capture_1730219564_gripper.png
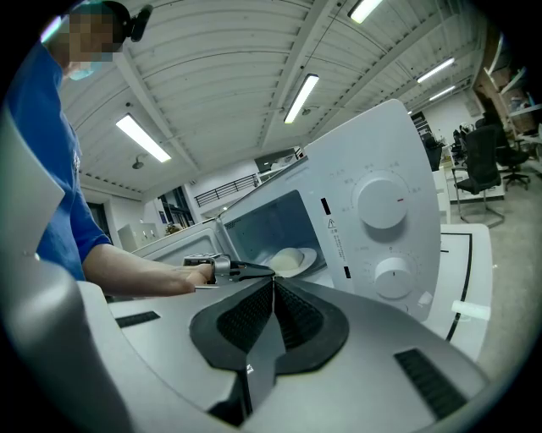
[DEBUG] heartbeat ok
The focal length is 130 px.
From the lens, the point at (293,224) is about 20.2 inches away.
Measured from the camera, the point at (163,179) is 110.0 inches away.
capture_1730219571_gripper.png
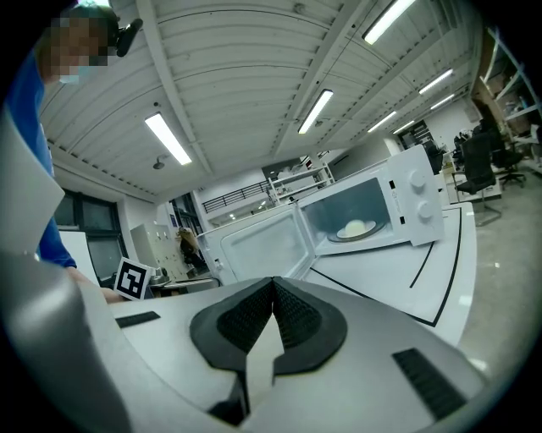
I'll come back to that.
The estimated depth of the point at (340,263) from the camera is 15.4 inches.
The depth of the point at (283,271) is 15.0 inches.
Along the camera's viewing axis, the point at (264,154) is 147.7 inches out.
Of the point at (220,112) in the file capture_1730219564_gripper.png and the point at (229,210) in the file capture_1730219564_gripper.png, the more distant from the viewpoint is the point at (220,112) in the file capture_1730219564_gripper.png.
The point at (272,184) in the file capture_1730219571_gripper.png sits 127.4 inches from the camera.
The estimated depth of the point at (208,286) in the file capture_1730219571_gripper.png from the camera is 8.3 inches.
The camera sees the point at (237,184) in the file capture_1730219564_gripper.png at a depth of 183.4 inches.
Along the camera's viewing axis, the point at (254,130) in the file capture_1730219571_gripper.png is 98.6 inches out.
